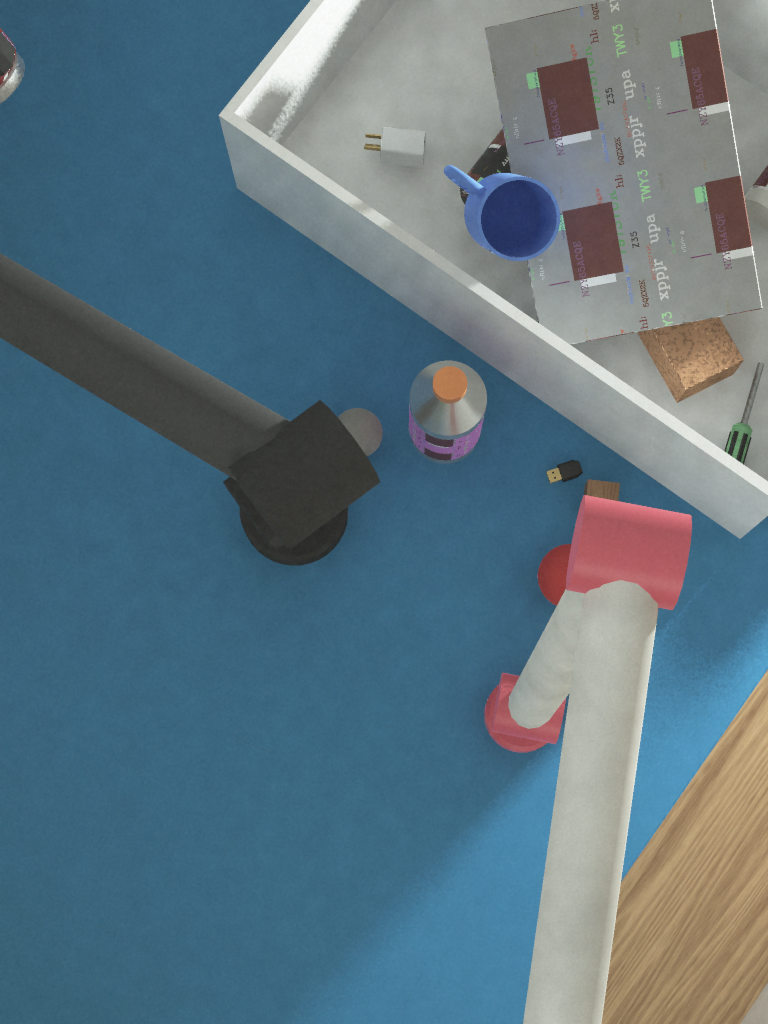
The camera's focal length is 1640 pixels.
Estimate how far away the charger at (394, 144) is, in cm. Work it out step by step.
Physical span ≈ 3.6 cm
Opposite edges: (393, 164), (396, 128)
Span in pixels = √((396 − 393)² + (164 − 128)²) = 36 px
Depth = focal length × physical span / span in pixels = 1640 × 3.6 / 36 = 164.0 cm
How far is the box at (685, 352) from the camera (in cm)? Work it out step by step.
Physical span ≈ 7.3 cm
Opposite edges: (658, 368), (726, 330)
Span in pixels = √((726 − 658)² + (368 − 330)²) = 78 px
Depth = focal length × physical span / span in pixels = 1640 × 7.3 / 78 = 153.5 cm
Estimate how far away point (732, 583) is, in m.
1.552
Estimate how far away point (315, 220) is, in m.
1.553
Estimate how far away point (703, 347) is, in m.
1.540
